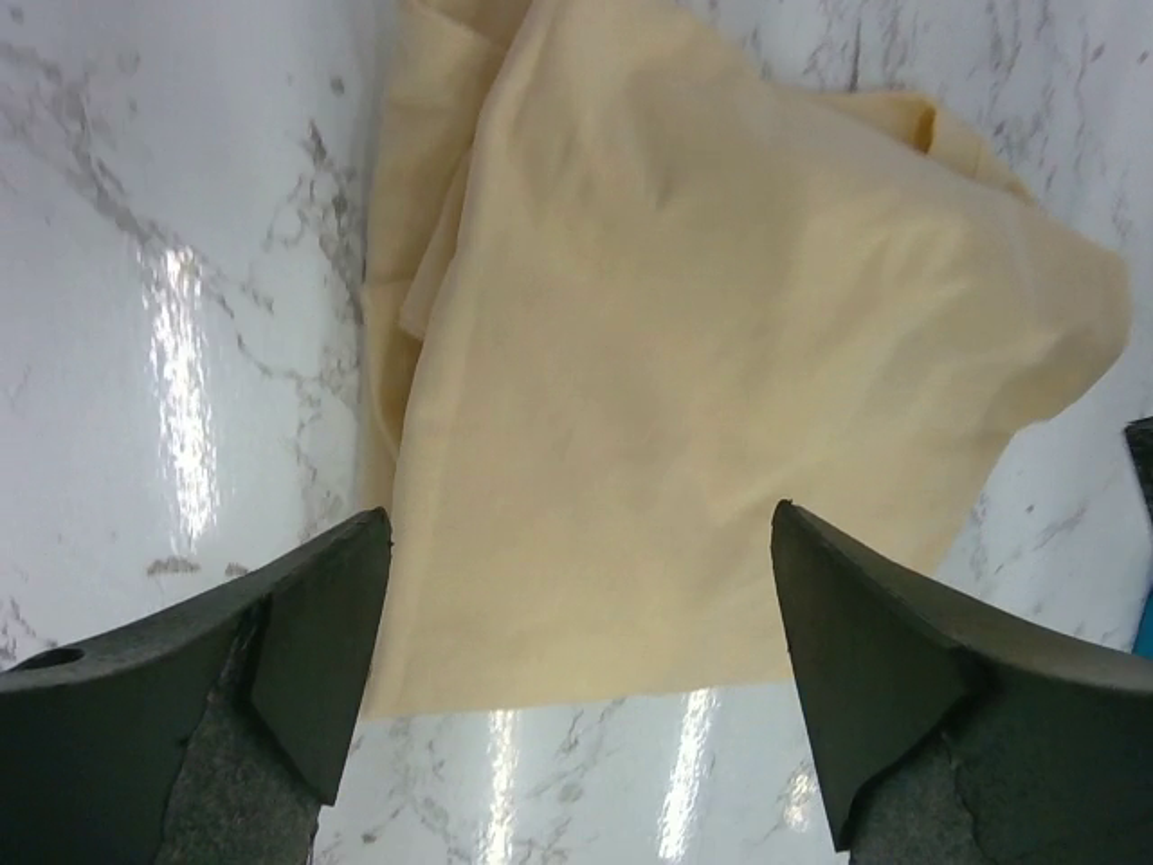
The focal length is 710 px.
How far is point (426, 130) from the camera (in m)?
0.217
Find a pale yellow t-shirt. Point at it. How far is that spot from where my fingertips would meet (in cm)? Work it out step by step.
Where the fingertips would meet: at (578, 523), depth ≈ 14.9 cm
Pale yellow t-shirt: at (721, 397), depth ≈ 25.2 cm
Forward = object depth − fingertip depth = 25.2 − 14.9 = 10.3 cm
Right of the fingertips ≈ 5.0 cm
Down from the fingertips ≈ -3.2 cm
Distance = √(forward² + right² + down²) = √(10.3² + 5.0² + (-3.2)²) = 11.9 cm
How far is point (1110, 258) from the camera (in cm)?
23.9
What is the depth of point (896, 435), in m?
0.276
